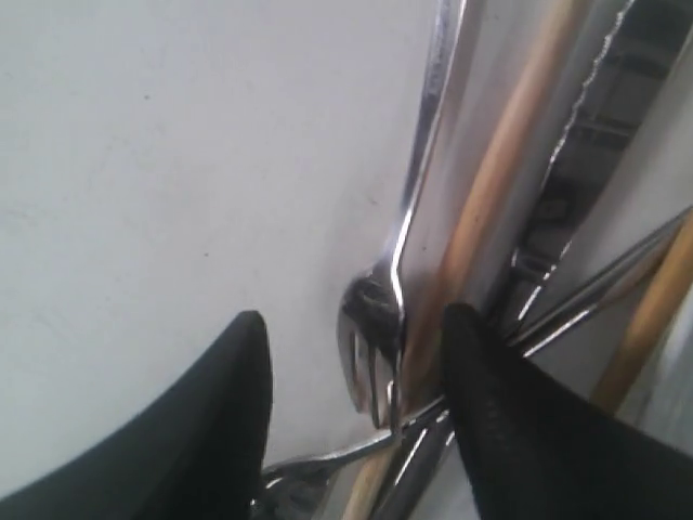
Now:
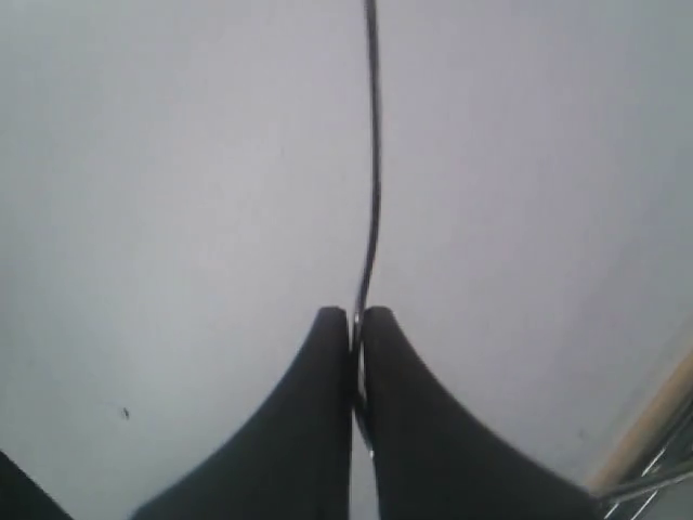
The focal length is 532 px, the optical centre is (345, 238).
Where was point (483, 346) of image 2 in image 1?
[198, 280]
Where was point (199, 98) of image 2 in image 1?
out of view
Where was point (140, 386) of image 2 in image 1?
out of view
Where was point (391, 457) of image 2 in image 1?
on the gripper
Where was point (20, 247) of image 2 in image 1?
out of view
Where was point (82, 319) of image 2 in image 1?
out of view
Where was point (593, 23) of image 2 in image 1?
out of view
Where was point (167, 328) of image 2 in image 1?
out of view
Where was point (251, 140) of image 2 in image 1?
out of view
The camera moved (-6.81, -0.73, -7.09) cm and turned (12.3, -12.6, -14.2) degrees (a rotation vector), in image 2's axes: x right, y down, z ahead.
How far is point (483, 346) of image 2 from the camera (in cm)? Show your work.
Match in image 1: (198, 280)
Lens distortion: small
Without the rotation = (198, 280) rotated by (-12.3, 12.6, 14.2) degrees = (295, 371)
Disparity in x = 295 - 483 = -188 px
Pixels from centre = 295 - 345 = -50 px
Depth = (focal length * move right - pixels from centre * move ahead) / disparity = (532 * (-6.81) - (-50) * (-7.09)) / (-188) = (-3622.92 - 354.5) / (-188) = -3977.42 / (-188) = 21.2 cm
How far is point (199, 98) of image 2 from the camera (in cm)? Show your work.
Match in image 1: out of view, so can't triangulate
Depth by eye: about 24.4 cm
